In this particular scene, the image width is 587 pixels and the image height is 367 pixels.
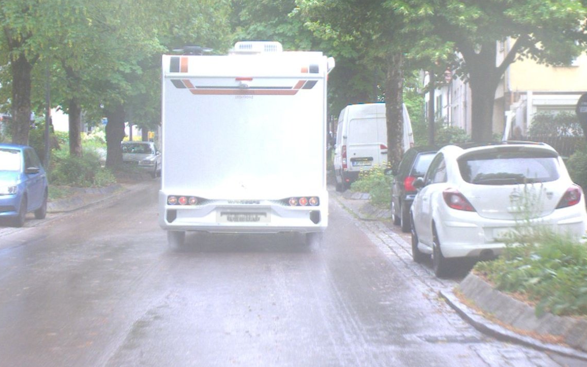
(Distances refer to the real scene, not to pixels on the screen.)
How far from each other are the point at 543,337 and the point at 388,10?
768 inches

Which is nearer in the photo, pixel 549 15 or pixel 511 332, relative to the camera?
pixel 511 332

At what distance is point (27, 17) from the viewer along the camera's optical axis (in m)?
37.4

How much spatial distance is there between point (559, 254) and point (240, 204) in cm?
803

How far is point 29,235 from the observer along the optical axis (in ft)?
90.8

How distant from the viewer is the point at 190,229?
23017 mm

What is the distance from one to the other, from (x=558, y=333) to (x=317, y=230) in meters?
10.2

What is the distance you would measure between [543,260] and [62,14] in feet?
76.4

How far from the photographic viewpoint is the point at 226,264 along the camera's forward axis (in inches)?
906

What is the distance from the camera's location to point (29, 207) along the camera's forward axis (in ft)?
104

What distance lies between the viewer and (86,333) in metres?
13.7

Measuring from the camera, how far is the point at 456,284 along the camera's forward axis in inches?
731

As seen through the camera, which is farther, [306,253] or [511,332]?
[306,253]

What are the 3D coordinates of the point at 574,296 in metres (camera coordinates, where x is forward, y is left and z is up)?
(13.23, -2.10, -0.84)

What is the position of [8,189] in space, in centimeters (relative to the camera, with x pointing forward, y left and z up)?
(3151, 508, -11)

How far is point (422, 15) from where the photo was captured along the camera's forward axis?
30647 mm

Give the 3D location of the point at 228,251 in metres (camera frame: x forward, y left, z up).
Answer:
(23.37, 0.86, -0.88)

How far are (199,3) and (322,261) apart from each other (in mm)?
20369

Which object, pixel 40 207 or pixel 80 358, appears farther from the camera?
pixel 40 207

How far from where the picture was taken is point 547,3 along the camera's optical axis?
1208 inches

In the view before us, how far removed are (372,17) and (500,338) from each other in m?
19.4

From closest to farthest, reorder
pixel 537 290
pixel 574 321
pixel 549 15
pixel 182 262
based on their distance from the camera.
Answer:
pixel 574 321
pixel 537 290
pixel 182 262
pixel 549 15

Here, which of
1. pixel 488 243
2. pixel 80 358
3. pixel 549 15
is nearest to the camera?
pixel 80 358
